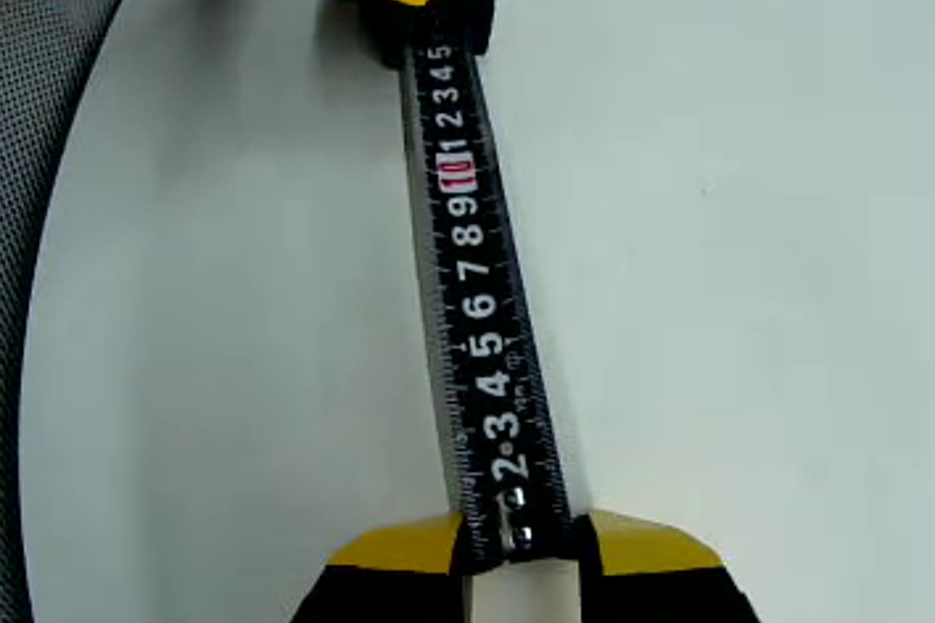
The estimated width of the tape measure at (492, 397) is two centimetres.
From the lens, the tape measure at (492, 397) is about twelve centimetres away.
